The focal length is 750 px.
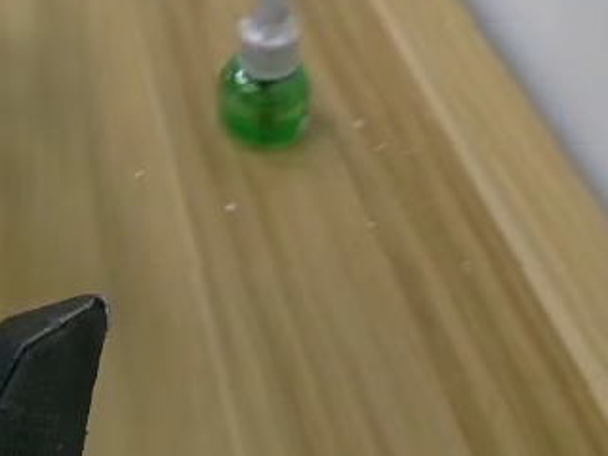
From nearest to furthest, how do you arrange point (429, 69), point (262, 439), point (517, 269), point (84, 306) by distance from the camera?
point (84, 306), point (262, 439), point (517, 269), point (429, 69)

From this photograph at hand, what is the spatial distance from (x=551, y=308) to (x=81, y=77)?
0.247 meters

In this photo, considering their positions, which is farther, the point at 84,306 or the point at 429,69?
the point at 429,69

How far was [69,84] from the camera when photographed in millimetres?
364

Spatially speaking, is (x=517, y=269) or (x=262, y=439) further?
(x=517, y=269)

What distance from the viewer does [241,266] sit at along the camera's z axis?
305mm

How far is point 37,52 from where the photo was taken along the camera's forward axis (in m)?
0.378

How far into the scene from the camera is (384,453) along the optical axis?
260 mm

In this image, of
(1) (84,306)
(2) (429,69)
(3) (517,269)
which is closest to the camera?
(1) (84,306)

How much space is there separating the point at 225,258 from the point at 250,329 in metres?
0.035

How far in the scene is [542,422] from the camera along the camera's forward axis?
0.274 m

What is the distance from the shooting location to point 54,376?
83 millimetres

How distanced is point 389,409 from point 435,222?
9.6cm

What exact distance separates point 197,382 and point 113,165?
0.116 meters

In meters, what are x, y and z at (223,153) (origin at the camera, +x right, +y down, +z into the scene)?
(-0.037, -0.034, 0.346)

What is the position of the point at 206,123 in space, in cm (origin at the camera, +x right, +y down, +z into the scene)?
(-4.7, -5.0, 35.9)

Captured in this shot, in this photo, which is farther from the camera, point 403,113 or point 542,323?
point 403,113

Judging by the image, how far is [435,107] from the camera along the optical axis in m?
0.385

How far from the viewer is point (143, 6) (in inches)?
16.39

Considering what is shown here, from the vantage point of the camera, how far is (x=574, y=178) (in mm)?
359

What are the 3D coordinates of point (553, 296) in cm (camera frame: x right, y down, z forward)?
(10.4, 2.9, 31.2)

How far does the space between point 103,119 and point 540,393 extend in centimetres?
22.8

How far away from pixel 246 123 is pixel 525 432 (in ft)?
0.584
